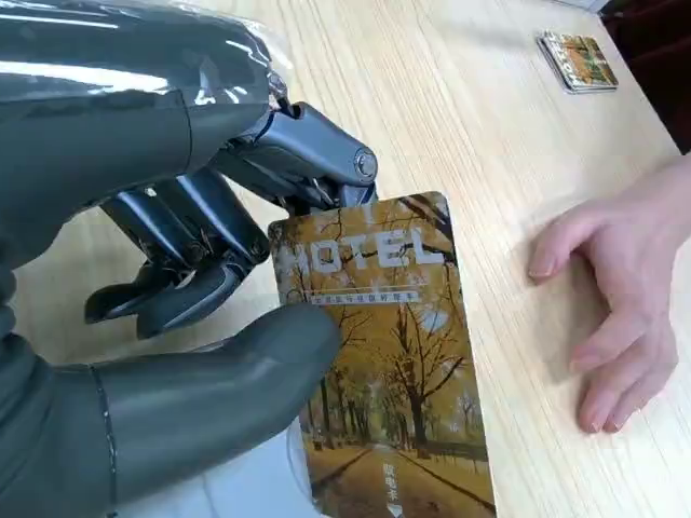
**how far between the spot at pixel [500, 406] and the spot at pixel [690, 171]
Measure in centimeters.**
My estimate is 22 cm.

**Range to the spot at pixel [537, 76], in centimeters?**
It's 37 cm away.

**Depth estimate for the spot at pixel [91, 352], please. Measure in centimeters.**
Approximately 16 cm.

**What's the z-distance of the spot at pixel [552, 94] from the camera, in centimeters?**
That's 37 cm.

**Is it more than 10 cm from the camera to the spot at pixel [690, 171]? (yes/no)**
yes

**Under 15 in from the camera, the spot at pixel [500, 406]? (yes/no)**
yes

